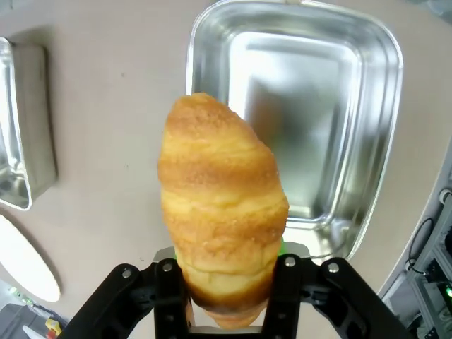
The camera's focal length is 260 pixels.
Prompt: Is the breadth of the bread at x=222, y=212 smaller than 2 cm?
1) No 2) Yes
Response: 1

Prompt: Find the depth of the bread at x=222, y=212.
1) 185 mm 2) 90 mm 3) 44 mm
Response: 2

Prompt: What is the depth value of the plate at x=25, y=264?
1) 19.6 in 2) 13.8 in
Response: 2

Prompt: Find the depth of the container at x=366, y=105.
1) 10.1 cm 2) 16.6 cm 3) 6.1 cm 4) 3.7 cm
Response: 2

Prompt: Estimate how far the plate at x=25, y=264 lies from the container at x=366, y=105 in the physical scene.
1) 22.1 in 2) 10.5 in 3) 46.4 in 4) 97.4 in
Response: 1

